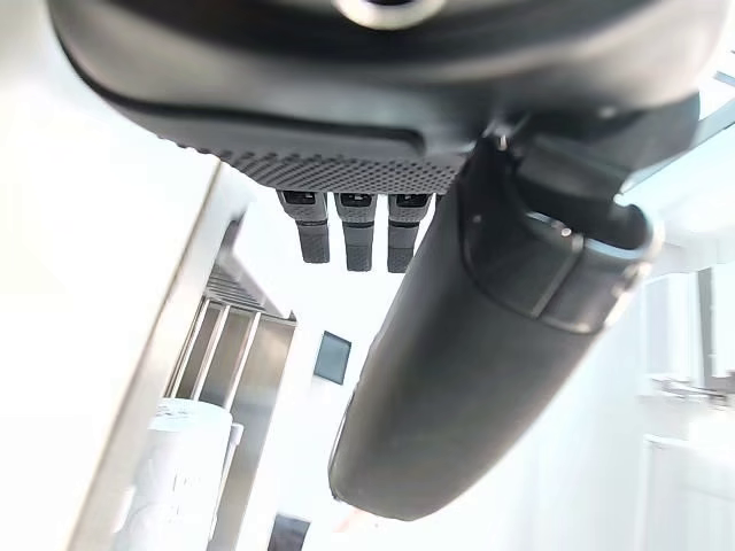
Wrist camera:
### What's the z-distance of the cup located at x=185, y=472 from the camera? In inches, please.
9.3 in

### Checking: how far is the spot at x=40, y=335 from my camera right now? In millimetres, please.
89 mm

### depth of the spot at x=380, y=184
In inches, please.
3.2 in

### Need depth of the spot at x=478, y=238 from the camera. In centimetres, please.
5.3 cm

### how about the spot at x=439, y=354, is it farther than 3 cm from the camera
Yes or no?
yes

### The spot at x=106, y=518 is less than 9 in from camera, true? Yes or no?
yes

